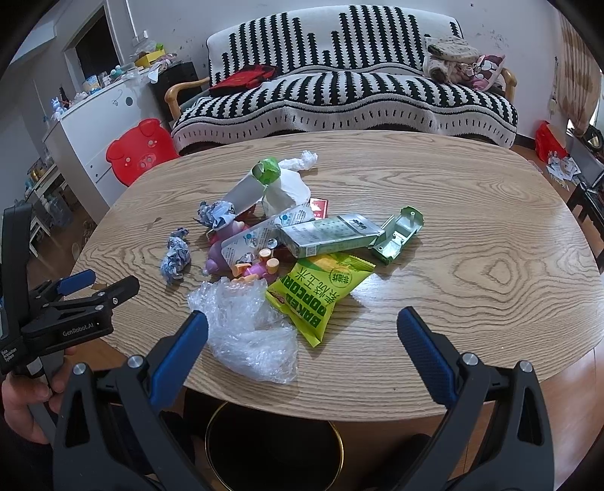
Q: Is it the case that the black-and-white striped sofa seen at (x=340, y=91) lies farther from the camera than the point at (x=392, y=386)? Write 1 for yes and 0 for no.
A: 1
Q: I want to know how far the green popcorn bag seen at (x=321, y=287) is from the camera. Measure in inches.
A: Roughly 7.9 inches.
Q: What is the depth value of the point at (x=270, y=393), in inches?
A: 7.2 inches.
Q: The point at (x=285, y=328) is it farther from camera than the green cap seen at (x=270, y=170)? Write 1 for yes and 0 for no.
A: 0
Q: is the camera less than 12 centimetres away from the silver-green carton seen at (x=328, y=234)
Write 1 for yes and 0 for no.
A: 0
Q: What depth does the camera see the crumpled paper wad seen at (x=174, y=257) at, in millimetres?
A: About 274 millimetres from the camera.
